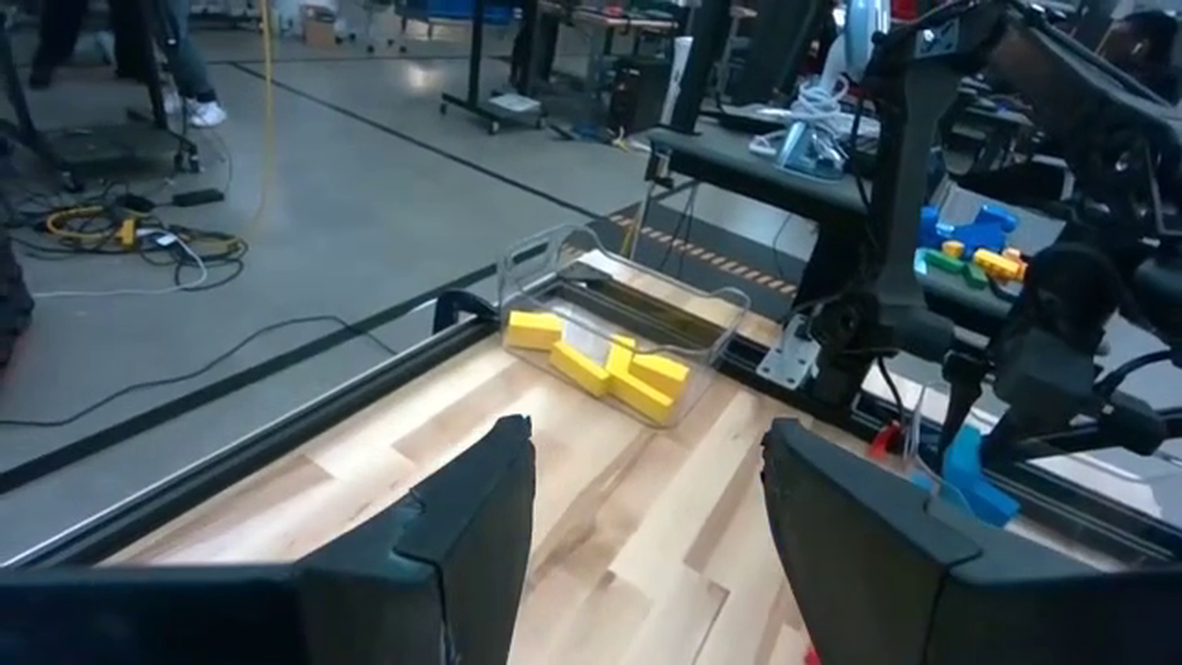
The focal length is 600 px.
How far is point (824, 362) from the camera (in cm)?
67.7
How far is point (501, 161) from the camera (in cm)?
401.5
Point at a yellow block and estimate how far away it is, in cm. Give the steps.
Pixel: (573, 362)
Endpoints: (552, 349), (607, 388)
Size in the image = sqrt((607 - 552)^2 + (388 - 349)^2) = 67 px
Real size: about 7.7 cm
Depth = focal length * real size / size in the image = 600 * 7.7 / 67 = 69.0 cm
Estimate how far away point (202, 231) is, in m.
2.501
